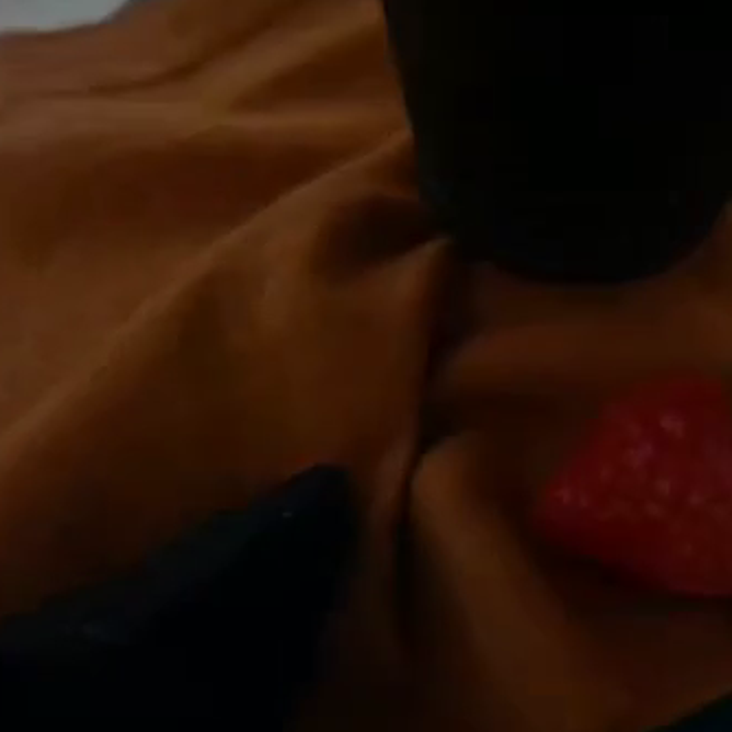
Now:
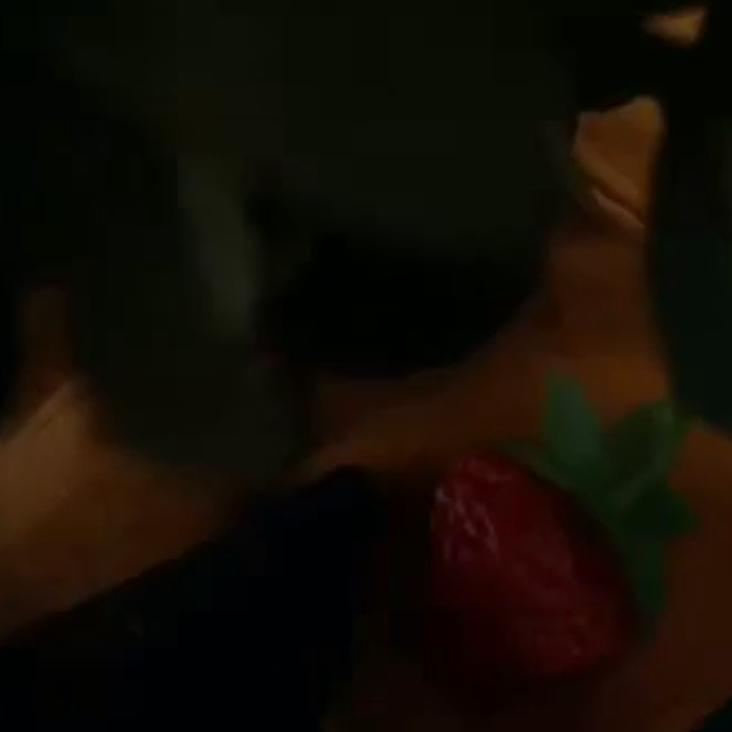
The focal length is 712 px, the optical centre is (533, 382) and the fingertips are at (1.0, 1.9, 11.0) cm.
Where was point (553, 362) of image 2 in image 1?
[713, 312]
